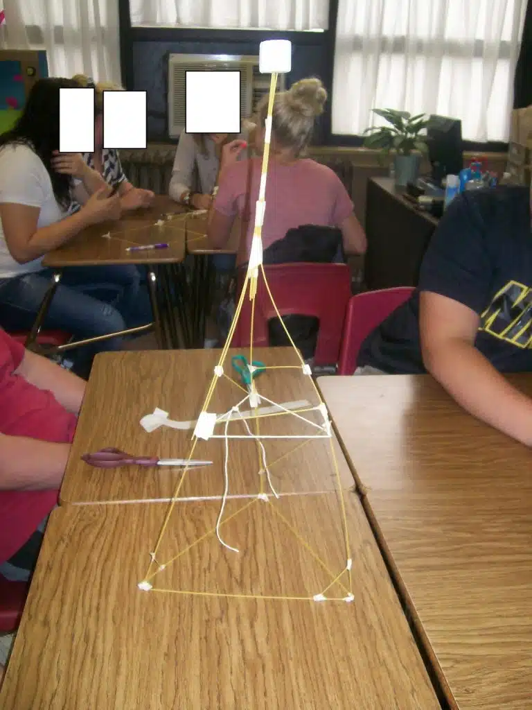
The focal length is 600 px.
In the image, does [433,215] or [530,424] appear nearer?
[530,424]

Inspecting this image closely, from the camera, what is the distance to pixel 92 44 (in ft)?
12.1

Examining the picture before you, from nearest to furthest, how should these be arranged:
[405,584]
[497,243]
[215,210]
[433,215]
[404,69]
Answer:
[405,584] → [497,243] → [215,210] → [433,215] → [404,69]

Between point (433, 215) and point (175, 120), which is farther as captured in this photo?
point (175, 120)

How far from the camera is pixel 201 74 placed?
1533 mm

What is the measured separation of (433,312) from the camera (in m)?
1.24

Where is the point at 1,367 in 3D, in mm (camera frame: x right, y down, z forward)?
(-529, 24, 1198)

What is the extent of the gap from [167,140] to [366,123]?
1.33 metres

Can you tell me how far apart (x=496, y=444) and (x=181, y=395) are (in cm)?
57

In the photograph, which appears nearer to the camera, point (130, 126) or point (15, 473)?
point (15, 473)

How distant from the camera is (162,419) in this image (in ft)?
3.46

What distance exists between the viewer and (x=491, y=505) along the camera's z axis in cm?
85

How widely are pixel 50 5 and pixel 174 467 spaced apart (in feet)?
12.0

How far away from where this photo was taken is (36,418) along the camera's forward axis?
1210mm

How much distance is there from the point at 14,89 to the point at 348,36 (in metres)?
2.06

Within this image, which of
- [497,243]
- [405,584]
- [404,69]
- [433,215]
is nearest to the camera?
[405,584]

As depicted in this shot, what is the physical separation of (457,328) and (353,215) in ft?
4.30

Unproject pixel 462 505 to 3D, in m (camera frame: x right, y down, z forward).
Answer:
(0.28, 0.21, 0.85)

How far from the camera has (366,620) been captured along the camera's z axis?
674 millimetres

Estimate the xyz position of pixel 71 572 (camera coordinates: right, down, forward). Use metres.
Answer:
(-0.24, 0.26, 0.73)

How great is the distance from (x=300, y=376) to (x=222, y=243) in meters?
1.27

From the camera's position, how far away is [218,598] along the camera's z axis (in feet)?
2.28

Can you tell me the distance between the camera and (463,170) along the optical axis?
295 cm
